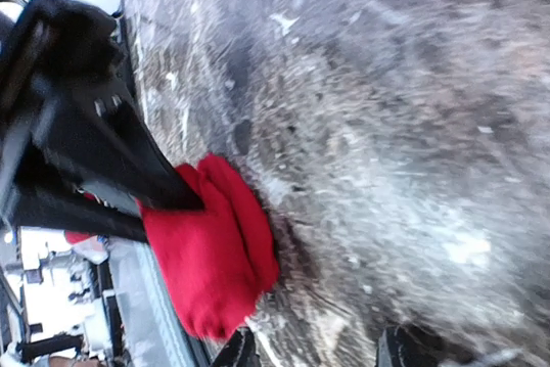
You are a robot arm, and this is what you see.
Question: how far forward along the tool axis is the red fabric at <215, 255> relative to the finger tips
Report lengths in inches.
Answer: 1.5 in

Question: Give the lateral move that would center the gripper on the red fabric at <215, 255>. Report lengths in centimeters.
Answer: Left: 3.6 cm

